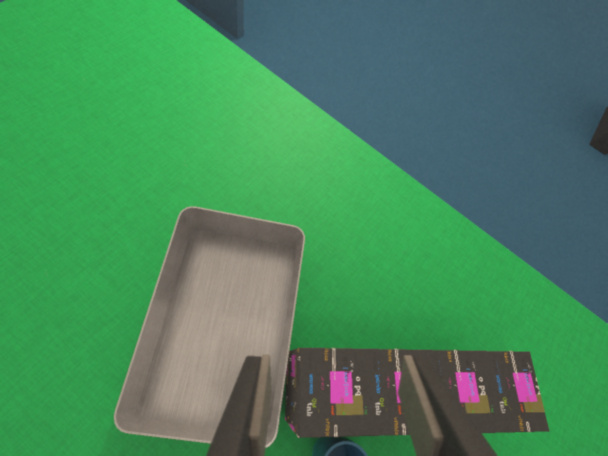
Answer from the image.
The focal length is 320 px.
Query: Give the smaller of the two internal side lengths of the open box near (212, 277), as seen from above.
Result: 14.1 cm
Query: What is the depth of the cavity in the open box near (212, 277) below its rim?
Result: 6.6 cm
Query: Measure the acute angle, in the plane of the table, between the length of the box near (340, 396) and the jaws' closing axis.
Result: 0 degrees
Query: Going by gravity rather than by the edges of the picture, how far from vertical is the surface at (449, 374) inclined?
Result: 90 degrees
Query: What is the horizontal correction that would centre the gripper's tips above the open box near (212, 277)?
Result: 7.4 cm
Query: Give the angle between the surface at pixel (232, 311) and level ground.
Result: 0 degrees
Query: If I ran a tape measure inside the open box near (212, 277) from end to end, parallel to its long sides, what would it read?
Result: 21.9 cm
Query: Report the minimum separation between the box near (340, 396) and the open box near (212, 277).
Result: 0.5 cm
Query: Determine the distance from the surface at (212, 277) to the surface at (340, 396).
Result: 20.8 cm
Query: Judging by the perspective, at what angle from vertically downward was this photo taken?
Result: 25 degrees
